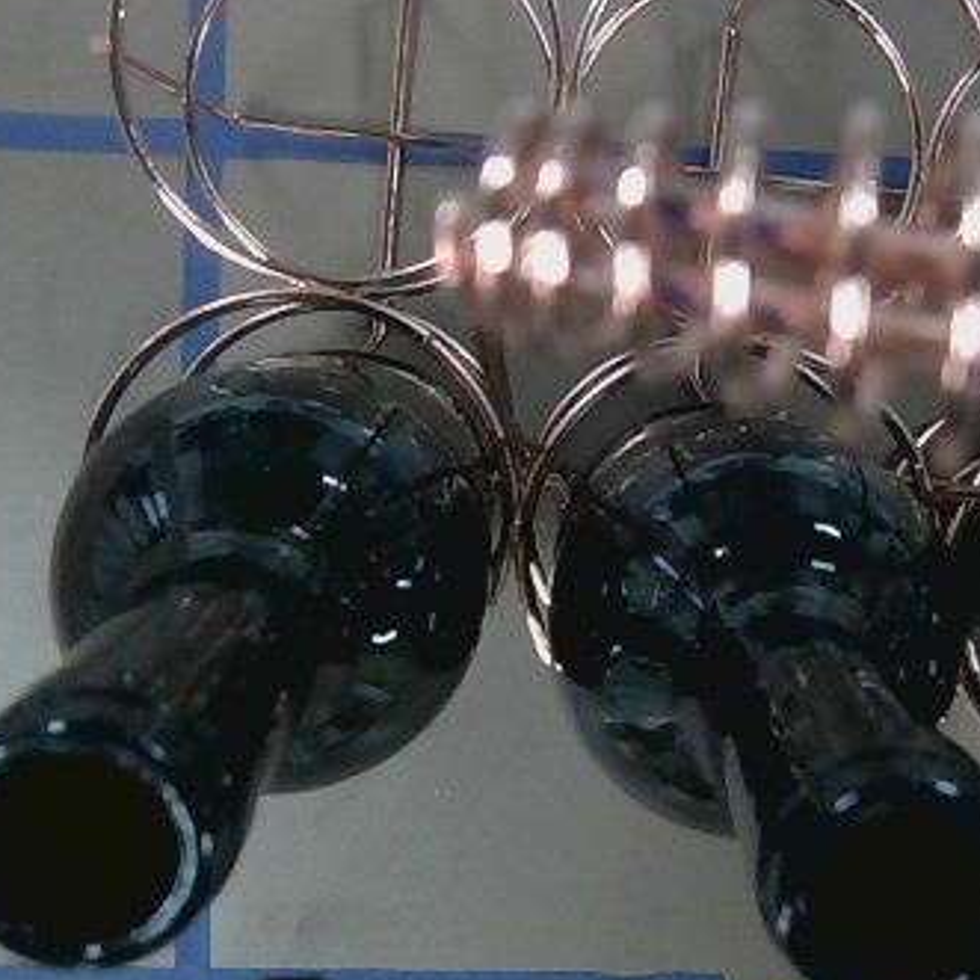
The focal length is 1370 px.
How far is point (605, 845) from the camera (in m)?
0.40
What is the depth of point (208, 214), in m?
0.37
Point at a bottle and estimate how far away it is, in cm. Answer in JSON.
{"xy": [273, 552], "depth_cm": 19.0}
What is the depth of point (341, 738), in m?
0.22
